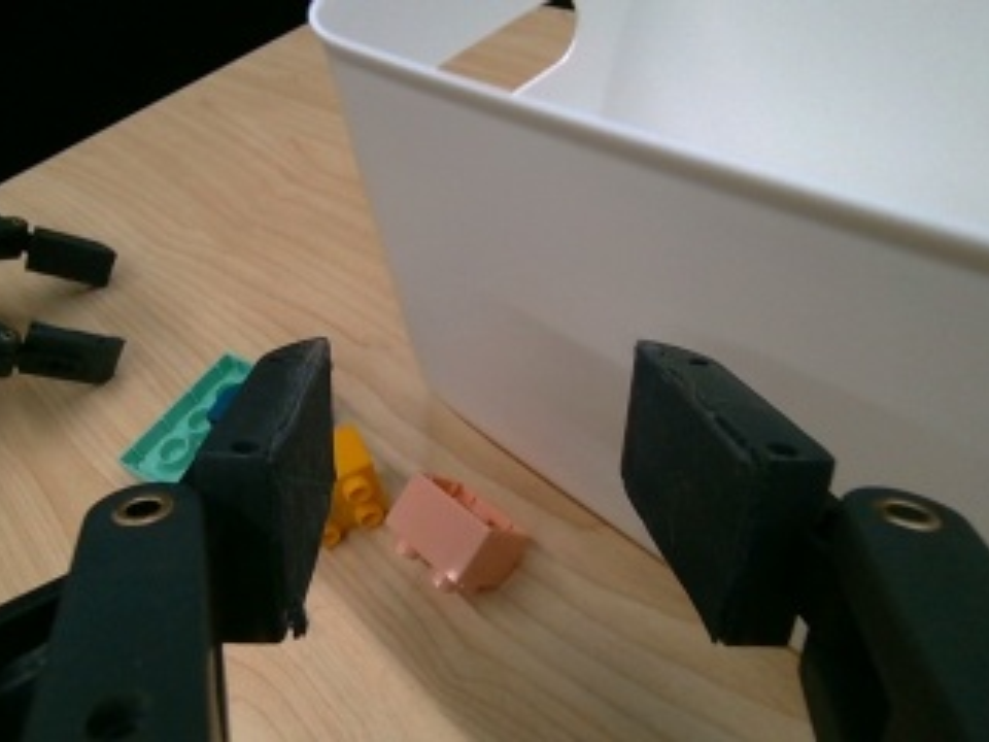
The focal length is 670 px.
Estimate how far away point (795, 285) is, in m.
0.10
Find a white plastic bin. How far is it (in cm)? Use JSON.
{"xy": [771, 190], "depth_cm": 9.5}
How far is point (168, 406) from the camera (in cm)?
29.6
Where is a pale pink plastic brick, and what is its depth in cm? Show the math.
Location: (452, 533)
Endpoints: (401, 495), (505, 578)
Size in pixels = √((505 - 401)² + (578 - 495)²) = 133 px
Physical size ≈ 4.2 cm
Depth = focal length × physical size / size in pixels = 670 × 4.2 / 133 = 21.2 cm
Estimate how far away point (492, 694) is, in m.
0.19
